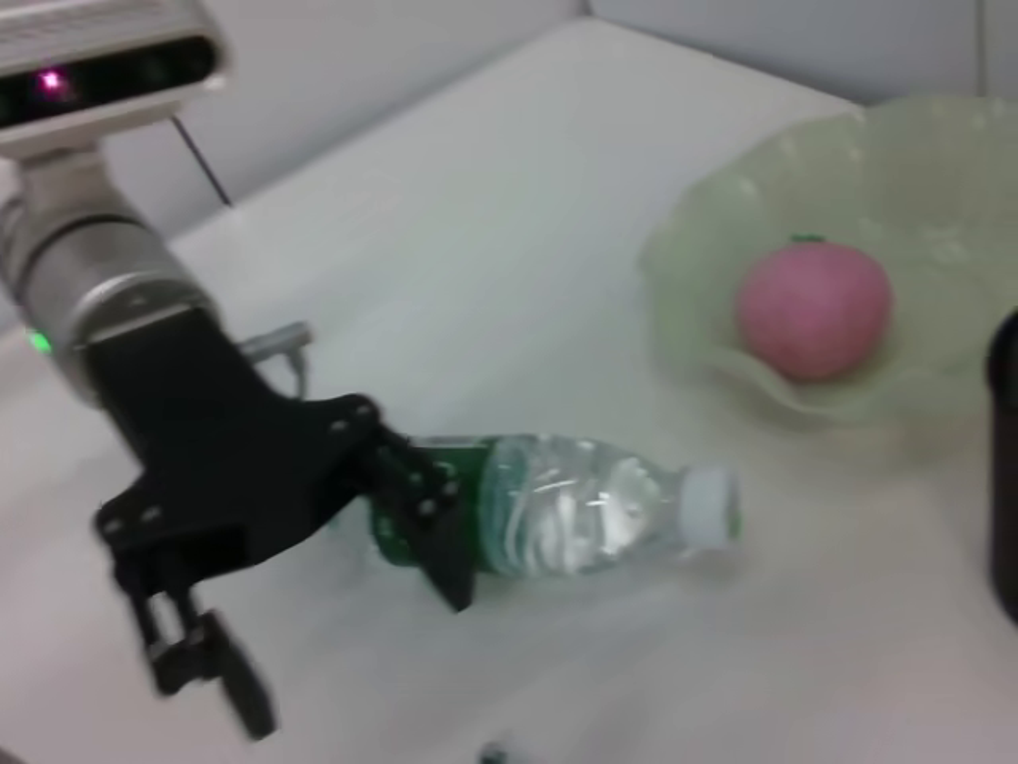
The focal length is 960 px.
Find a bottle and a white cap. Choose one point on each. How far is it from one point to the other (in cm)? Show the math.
Bottle: pixel (560, 505), depth ≈ 38.4 cm
White cap: pixel (708, 516), depth ≈ 37.0 cm
Difference across the image ≈ 5.6 cm
Depth difference = 38.4 - 37.0 = 1.4 cm
Distance = sqrt(difference across the image^2 + depth difference^2) = sqrt(5.6^2 + 1.4^2) = 5.8 cm
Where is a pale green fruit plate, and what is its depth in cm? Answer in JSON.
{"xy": [907, 182], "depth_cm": 49.2}
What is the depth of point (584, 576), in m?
0.414
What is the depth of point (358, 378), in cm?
57.2
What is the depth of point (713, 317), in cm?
46.5
